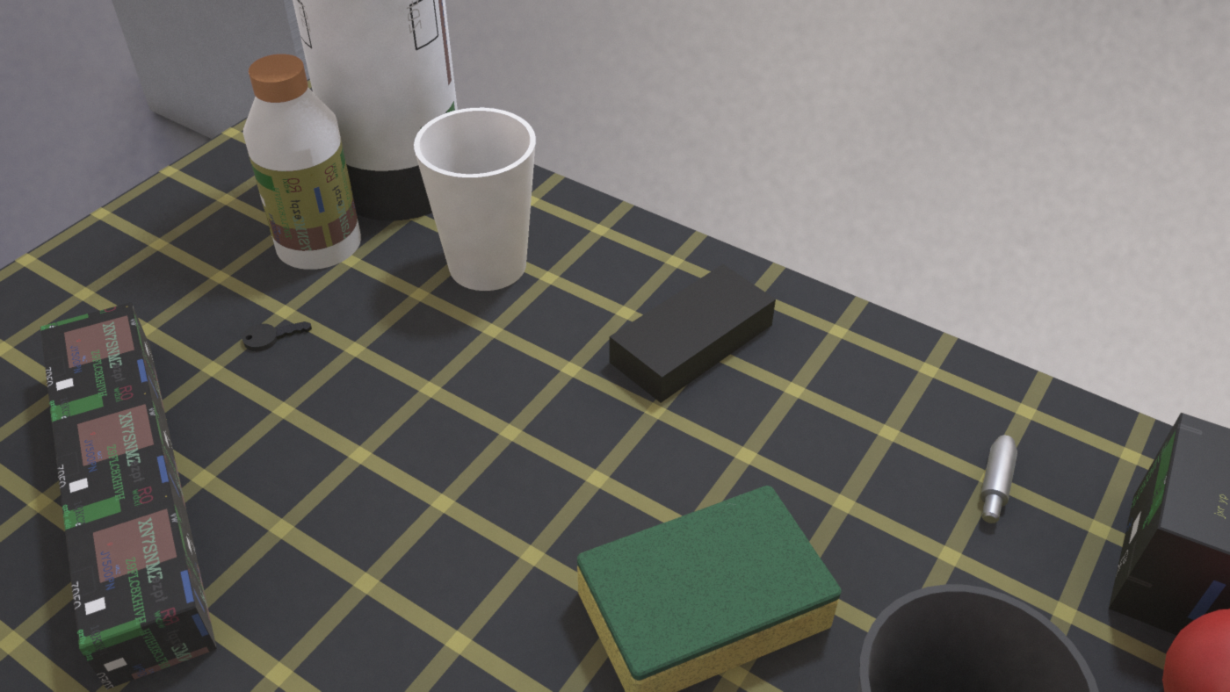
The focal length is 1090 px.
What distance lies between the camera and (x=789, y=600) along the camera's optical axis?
475 millimetres

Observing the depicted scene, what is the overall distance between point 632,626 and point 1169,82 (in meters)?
1.906

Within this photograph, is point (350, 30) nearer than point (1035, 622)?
No

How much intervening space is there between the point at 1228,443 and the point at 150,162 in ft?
5.561

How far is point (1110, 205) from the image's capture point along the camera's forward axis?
1717mm

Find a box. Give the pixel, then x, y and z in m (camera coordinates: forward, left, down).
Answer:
[121,500], at (0.504, 0.229, 0.072)

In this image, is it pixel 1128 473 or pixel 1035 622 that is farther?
pixel 1128 473

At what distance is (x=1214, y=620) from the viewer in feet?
1.468

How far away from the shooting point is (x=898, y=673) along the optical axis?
42.7cm

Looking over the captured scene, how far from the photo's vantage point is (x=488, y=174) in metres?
0.591

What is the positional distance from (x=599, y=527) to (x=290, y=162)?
0.275 metres

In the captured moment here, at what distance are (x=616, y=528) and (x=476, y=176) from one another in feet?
0.671

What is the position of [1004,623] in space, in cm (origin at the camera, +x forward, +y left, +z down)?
(40.5, -14.5, 10.3)

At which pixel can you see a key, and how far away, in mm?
(271, 335), 628 mm

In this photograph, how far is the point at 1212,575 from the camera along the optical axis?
464 millimetres

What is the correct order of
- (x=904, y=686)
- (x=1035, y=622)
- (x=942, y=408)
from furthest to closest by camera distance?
(x=942, y=408), (x=904, y=686), (x=1035, y=622)

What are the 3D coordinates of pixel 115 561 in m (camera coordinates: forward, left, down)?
(0.480, 0.221, 0.095)

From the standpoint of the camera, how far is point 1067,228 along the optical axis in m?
1.675

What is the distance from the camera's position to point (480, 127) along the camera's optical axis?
642 mm
